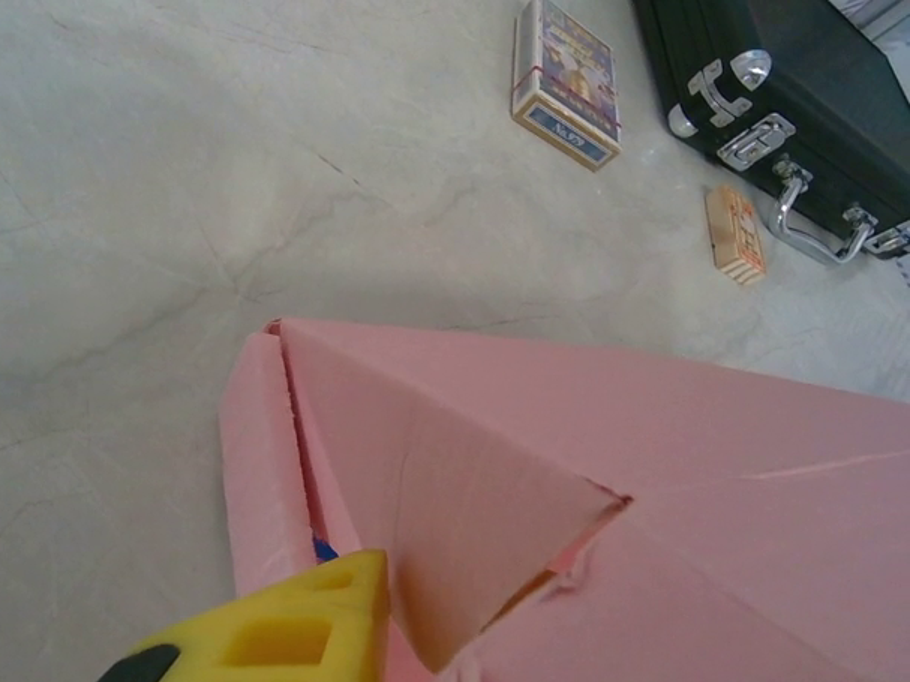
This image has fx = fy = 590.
the box at (565, 90) lateral displacement ... 3 inches to the right
tool tip to the box at (565, 90) along axis ... 10 inches
